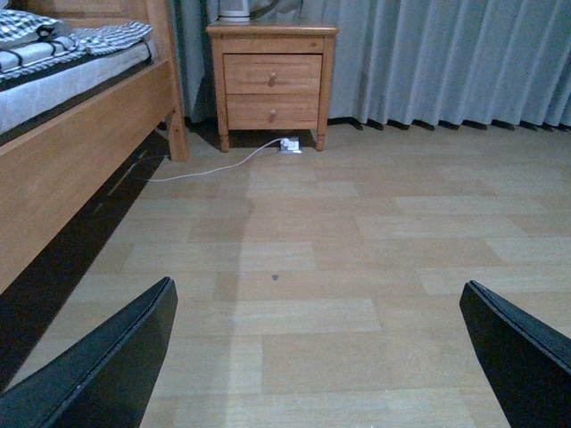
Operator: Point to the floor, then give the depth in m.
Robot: (357, 223), 1.1 m
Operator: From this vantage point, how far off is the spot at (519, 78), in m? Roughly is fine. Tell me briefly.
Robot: Relative to the camera, the spot at (519, 78) sits at a depth of 1.7 m.
